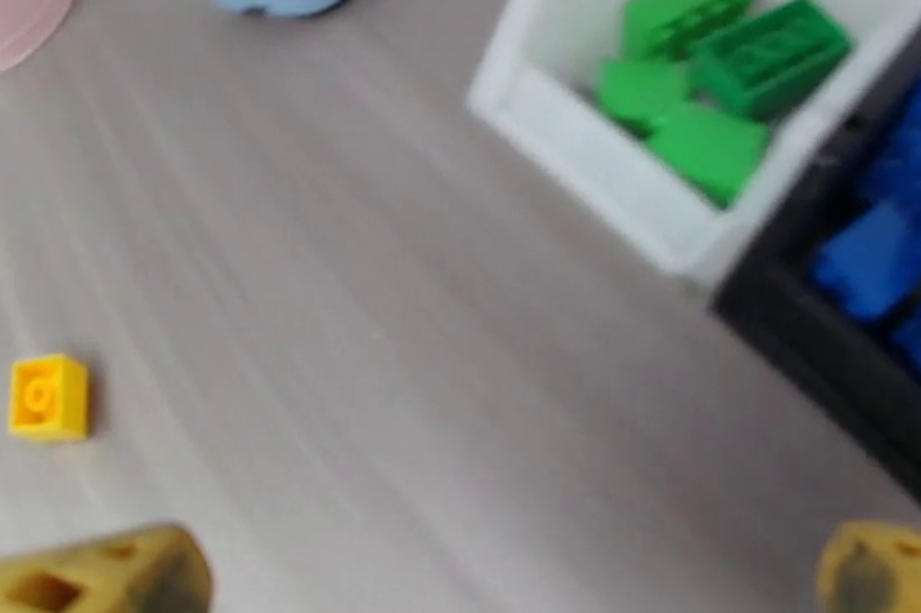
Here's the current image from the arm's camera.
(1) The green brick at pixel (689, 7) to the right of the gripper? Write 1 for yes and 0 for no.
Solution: 1
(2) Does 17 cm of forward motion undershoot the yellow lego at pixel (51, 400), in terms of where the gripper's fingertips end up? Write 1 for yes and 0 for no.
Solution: 0
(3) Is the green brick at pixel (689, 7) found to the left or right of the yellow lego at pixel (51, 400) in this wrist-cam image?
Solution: right
